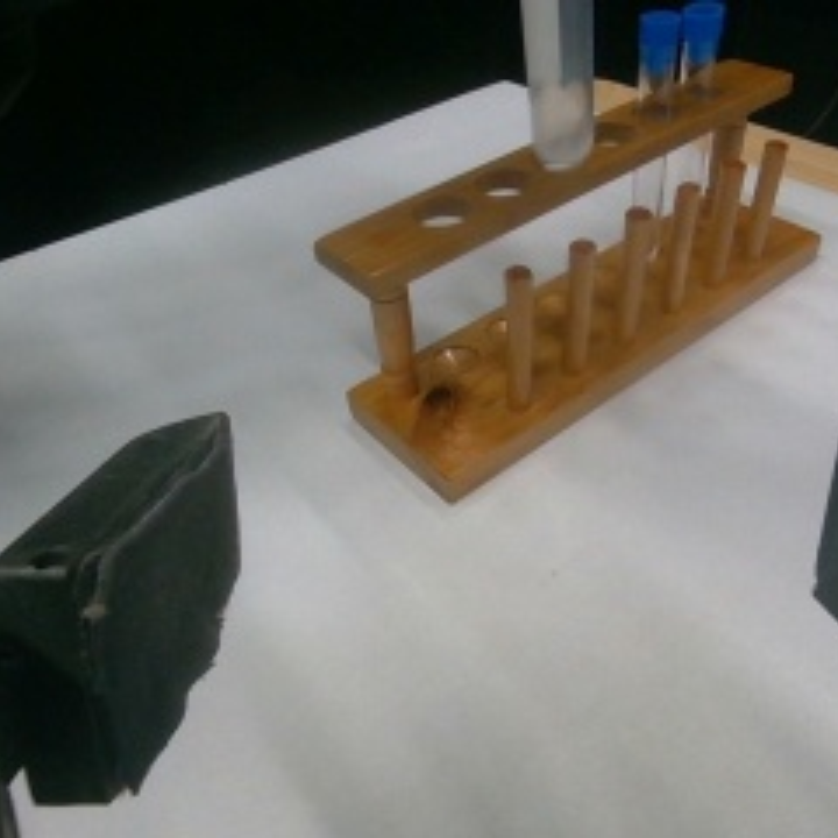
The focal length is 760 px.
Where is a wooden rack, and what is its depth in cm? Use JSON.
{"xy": [473, 396], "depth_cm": 30.4}
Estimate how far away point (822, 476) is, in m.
0.28
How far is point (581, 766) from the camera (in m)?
0.21
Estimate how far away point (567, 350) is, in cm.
30.1
